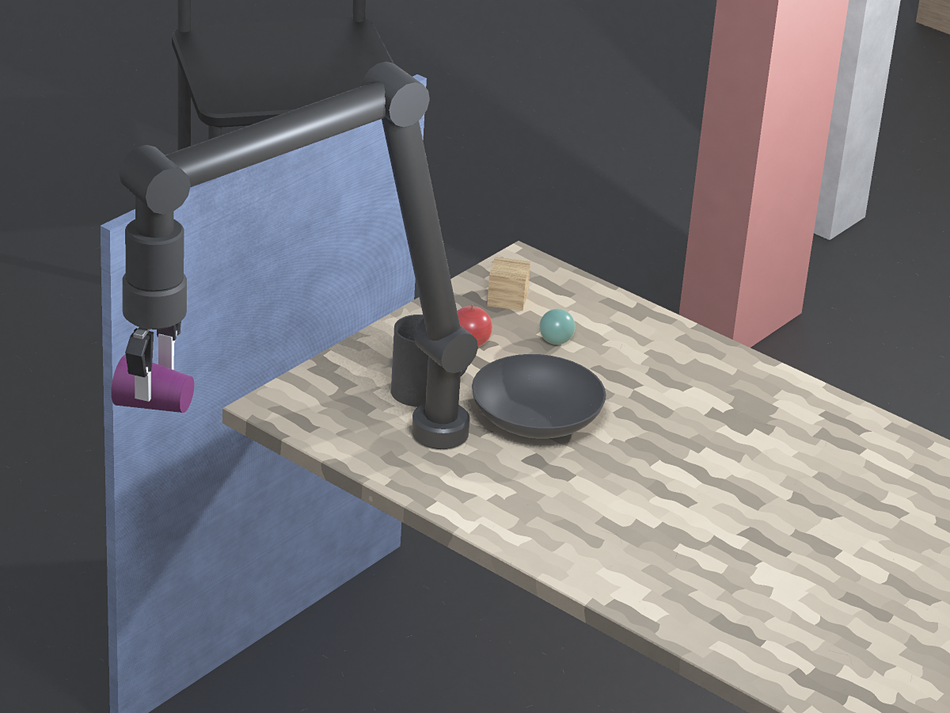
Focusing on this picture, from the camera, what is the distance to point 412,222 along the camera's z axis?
3.51 metres

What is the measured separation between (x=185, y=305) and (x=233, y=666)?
128.6cm

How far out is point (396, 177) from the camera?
11.389 ft

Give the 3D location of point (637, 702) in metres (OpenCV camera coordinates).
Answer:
(0.279, 0.594, 4.448)

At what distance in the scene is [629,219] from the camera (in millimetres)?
5867

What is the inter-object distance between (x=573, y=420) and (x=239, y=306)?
621 mm

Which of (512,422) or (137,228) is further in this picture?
(512,422)

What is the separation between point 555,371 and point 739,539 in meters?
0.44

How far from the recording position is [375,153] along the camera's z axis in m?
4.23

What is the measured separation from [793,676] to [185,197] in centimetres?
99.3

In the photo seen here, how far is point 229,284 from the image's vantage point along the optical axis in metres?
4.06

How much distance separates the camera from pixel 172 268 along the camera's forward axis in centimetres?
327.4

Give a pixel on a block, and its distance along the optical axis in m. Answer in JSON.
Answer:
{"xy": [508, 284], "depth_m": 4.050}

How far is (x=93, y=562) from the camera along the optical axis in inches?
184.48

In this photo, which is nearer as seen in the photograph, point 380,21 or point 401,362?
point 401,362

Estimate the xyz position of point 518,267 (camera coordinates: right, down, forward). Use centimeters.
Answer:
(6.9, -14.0, 407.2)

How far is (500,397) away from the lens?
3842 mm

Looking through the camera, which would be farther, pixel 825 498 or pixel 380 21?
pixel 380 21

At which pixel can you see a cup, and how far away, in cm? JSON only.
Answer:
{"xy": [162, 389], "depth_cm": 337.0}
